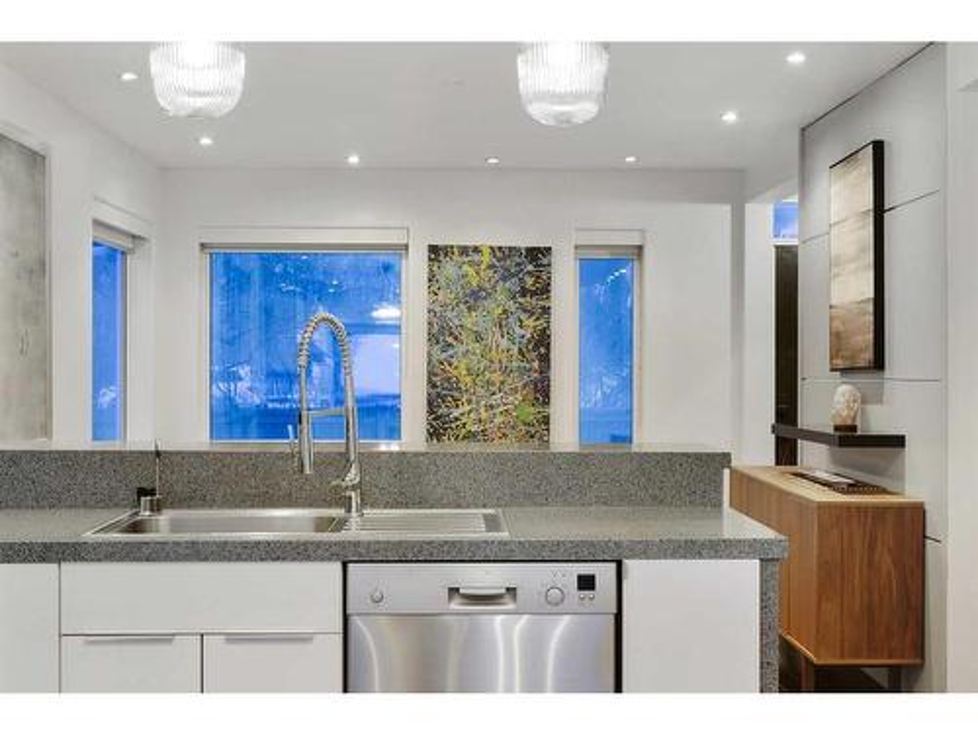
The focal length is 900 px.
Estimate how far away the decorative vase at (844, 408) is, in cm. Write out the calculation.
Endpoints: (848, 383), (844, 433)
Physical size: about 20.1 cm
Apparent size = sqrt((848 - 844)^2 + (433 - 383)^2) = 50 px
Depth = focal length * physical size / apparent size = 900 * 20.1 / 50 = 361.8 cm
